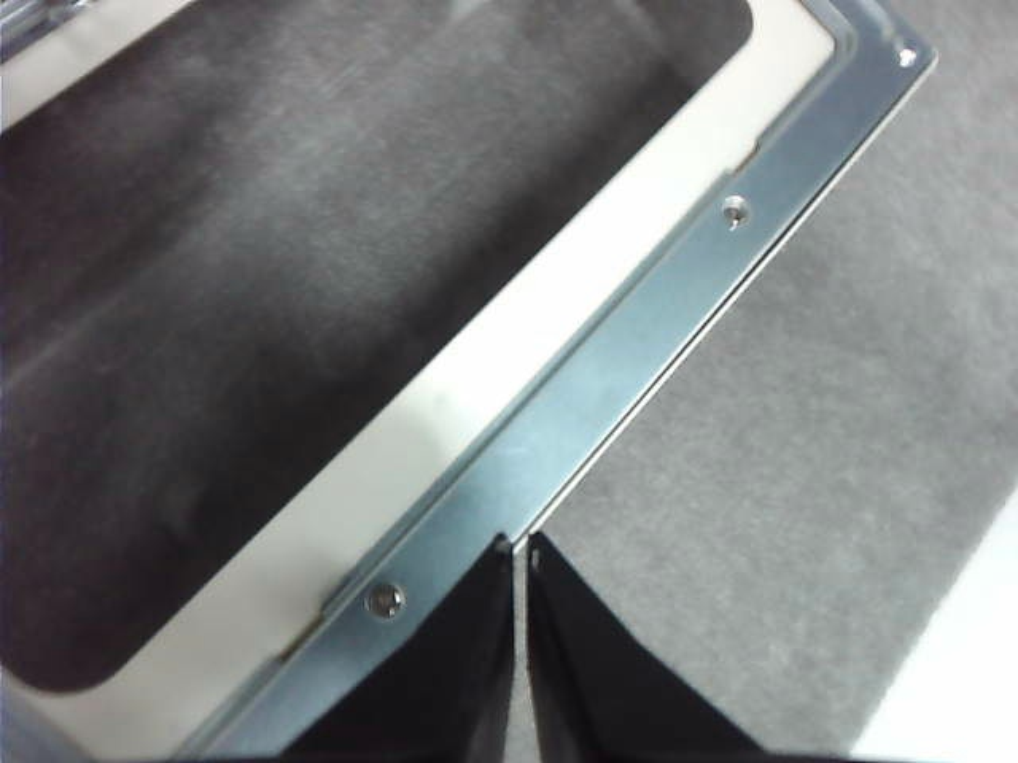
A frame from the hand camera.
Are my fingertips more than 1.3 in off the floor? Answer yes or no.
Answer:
yes
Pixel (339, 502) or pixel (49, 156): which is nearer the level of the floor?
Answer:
pixel (49, 156)
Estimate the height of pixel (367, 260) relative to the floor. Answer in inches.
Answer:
0 in
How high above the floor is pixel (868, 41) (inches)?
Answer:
2 in
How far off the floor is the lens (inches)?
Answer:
8 in
